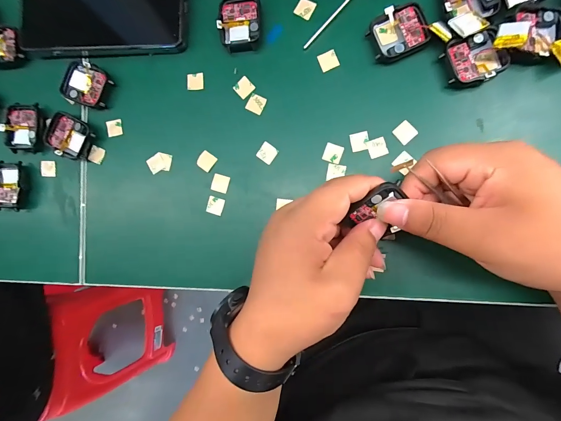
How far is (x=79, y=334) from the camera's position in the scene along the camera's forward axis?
684 millimetres

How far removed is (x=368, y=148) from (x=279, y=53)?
0.114 metres

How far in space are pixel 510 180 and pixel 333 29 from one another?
0.188 meters

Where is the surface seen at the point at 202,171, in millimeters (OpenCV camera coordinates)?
(-71, -35, 268)

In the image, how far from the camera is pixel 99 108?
28.6 centimetres

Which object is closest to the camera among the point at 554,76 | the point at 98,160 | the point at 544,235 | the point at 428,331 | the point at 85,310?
the point at 544,235

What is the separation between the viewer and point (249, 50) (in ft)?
0.855

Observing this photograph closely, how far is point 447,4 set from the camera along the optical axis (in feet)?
0.741

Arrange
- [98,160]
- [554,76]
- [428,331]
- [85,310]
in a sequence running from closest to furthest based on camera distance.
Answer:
[554,76]
[98,160]
[428,331]
[85,310]

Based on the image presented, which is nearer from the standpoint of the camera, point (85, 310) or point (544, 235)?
point (544, 235)

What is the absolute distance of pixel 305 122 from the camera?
0.255 m

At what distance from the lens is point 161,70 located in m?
0.278

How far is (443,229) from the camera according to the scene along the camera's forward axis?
0.170 m

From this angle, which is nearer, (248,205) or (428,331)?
(248,205)

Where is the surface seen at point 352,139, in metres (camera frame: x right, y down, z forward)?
(0.062, -0.060, 0.246)

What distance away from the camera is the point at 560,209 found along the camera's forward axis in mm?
145

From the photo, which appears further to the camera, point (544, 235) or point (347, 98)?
point (347, 98)

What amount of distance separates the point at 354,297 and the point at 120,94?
0.930 ft

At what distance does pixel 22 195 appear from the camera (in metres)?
0.291

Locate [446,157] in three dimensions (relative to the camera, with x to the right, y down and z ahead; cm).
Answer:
(10.4, -3.3, 17.8)

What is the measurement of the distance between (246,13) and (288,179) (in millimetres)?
150

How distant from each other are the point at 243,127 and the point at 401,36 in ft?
0.498

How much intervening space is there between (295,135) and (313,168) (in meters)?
0.034
